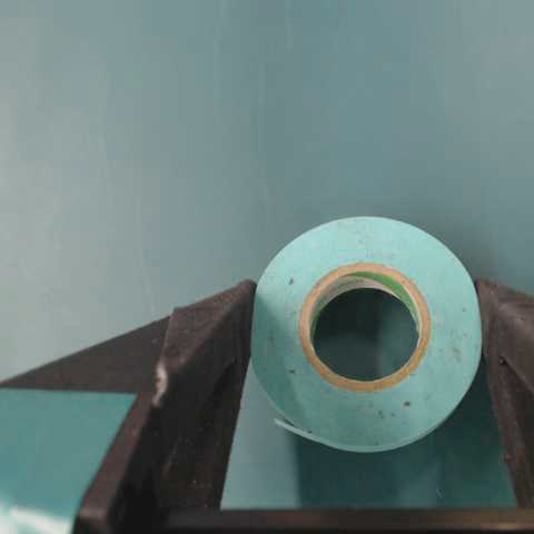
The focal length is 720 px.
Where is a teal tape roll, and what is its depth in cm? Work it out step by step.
Location: (362, 416)
Edge pixels: (366, 217), (366, 451)
Span in pixels = 451 - 217 = 234 px
Real span ~ 5.3 cm
Distance = focal length * real span / span in pixels = 720 * 5.3 / 234 = 16.3 cm
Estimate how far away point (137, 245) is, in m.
0.187
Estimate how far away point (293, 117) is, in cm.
19.5
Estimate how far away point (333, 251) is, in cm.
16.6
